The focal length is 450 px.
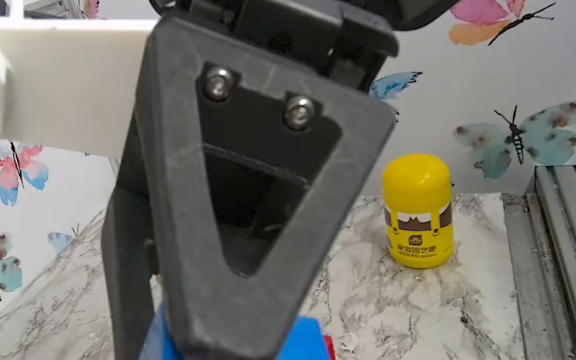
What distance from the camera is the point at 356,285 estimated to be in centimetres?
59.8

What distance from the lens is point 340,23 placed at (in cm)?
11.2

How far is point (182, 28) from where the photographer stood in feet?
0.325

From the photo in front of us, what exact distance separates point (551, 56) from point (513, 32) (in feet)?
0.182

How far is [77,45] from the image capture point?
0.386ft

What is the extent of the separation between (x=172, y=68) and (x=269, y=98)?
2.1cm

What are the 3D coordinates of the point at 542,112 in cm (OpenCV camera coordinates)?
(32.8, -8.7, 71.8)

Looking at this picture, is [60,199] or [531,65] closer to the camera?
[531,65]

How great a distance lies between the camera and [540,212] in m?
0.678

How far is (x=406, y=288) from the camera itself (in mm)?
584

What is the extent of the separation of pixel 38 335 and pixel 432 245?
1.747 ft

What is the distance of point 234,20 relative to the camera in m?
0.110

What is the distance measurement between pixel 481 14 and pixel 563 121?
0.578 ft

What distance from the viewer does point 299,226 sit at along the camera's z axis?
0.282 ft

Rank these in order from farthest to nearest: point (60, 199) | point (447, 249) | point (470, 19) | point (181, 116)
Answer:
1. point (60, 199)
2. point (470, 19)
3. point (447, 249)
4. point (181, 116)

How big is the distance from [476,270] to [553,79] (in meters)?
0.272

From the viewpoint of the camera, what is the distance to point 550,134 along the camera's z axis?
2.393ft

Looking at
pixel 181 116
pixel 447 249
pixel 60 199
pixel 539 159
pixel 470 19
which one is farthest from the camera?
pixel 60 199

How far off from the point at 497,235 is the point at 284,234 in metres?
0.615

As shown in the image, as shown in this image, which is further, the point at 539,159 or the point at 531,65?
the point at 539,159

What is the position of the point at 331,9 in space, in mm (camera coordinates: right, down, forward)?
(9, -38, 114)

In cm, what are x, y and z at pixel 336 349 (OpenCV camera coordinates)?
(4.5, 17.0, 51.6)

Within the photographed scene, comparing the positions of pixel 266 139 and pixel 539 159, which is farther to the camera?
pixel 539 159
